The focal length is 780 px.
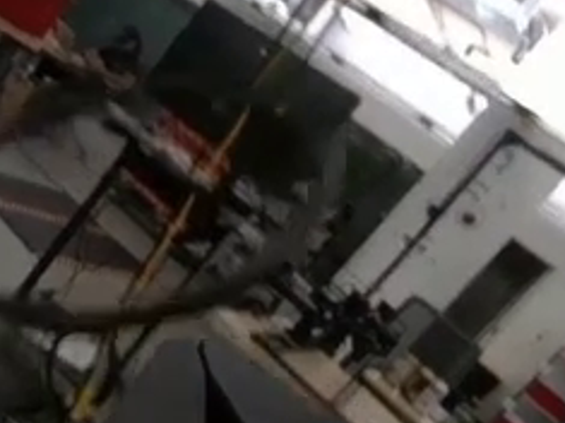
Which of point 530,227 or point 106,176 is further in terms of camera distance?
point 530,227

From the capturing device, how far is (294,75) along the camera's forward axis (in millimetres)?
2489

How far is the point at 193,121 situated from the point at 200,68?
0.593 feet

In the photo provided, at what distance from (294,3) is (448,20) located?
97.5 centimetres

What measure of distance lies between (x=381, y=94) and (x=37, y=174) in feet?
7.701

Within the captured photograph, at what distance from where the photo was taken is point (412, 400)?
2440mm

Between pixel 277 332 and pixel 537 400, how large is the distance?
11.284ft

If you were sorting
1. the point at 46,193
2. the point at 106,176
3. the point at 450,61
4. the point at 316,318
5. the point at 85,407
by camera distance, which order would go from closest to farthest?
1. the point at 85,407
2. the point at 316,318
3. the point at 106,176
4. the point at 46,193
5. the point at 450,61

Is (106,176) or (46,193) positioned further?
(46,193)

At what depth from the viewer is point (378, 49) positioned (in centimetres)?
545.4

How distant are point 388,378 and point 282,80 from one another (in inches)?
38.13

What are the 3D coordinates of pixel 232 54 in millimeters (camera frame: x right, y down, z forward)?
(-175, -516, 2610)

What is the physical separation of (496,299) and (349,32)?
2.015 metres

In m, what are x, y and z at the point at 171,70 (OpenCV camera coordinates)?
(-0.397, -0.497, 2.769)

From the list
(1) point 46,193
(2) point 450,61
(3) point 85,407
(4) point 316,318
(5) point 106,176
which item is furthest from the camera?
(2) point 450,61

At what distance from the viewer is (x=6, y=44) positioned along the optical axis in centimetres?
289.5

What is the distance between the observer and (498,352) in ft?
18.121

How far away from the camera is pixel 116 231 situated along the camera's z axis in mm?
4447

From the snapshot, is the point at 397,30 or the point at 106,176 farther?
the point at 397,30

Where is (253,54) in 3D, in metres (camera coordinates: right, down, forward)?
(-0.103, -0.504, 2.561)

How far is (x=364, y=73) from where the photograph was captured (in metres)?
5.466

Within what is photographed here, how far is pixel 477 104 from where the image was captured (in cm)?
544.8

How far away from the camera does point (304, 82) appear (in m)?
2.468
